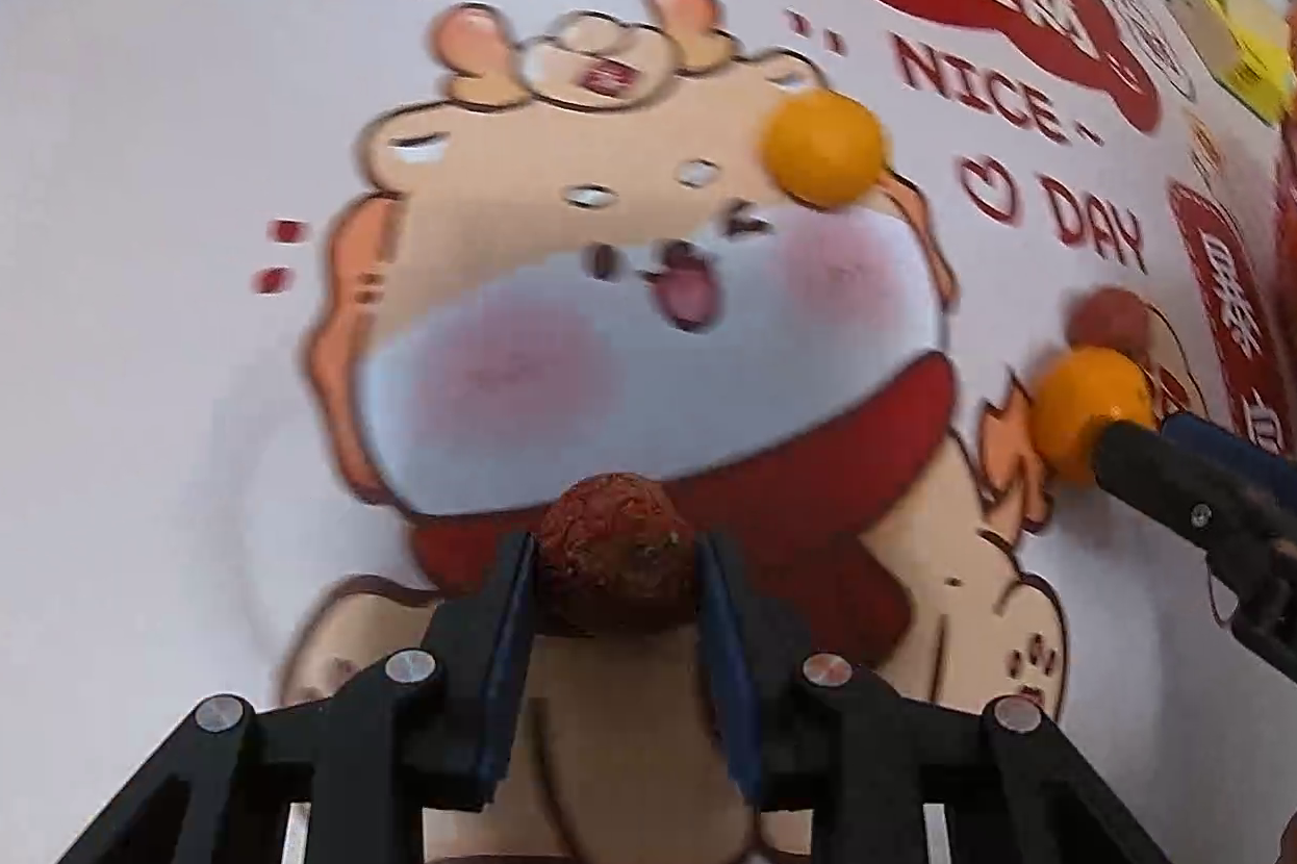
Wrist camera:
Printed on a clear overhead transparency and flipped over, which side of the reddish-brown fruit at (613, 538) would the small orange at (821, 144) show up on, right or left?
Left

In the camera view, does sliding the small orange at (821, 144) toward the reddish-brown fruit at (613, 538) mean moving it left or right?
Left

